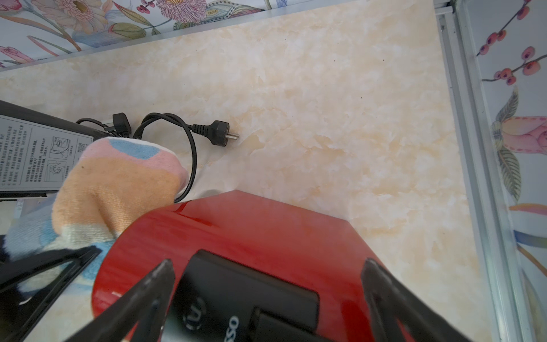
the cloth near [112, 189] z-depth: 146 mm
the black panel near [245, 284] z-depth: 97 mm
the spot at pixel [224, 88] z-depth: 338 mm
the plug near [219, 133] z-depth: 291 mm
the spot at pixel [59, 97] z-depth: 411 mm
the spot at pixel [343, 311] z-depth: 97 mm
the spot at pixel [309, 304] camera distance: 93 mm
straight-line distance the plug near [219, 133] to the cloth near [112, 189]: 163 mm
